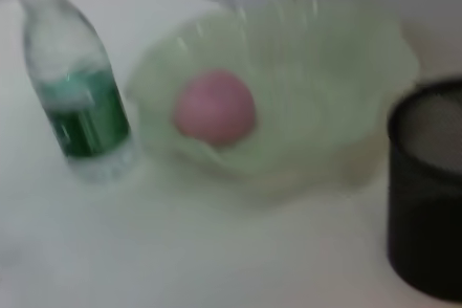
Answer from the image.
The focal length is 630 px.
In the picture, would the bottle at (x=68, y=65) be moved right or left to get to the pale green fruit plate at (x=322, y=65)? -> right
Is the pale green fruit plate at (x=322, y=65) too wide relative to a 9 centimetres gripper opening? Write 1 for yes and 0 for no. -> 1
